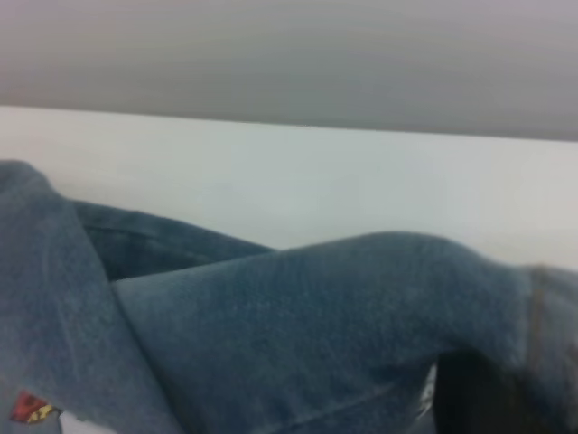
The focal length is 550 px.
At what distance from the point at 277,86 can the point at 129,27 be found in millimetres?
117

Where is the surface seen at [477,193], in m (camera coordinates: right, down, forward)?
(0.120, -0.017, 0.344)

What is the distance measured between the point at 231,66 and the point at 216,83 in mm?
23

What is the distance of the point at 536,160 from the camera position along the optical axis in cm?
35.9

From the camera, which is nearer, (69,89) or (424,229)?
(424,229)

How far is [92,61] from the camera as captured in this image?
436 millimetres

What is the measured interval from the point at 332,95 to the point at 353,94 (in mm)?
16

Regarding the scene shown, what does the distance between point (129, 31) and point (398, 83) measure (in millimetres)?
205

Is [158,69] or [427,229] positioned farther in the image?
[158,69]

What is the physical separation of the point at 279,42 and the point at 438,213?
172mm

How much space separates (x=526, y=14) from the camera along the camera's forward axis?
1.200 ft

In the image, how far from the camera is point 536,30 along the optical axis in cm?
37.2

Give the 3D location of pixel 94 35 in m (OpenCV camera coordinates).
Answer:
(-0.143, -0.140, 0.417)

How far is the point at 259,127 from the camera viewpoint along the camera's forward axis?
407 mm

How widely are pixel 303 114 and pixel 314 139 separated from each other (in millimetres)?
66

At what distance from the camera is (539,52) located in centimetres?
38.5

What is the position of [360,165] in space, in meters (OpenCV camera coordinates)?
(0.052, -0.038, 0.370)

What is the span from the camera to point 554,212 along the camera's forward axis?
326 mm

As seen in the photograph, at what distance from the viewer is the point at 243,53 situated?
16.30 inches

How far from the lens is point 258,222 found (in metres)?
0.345
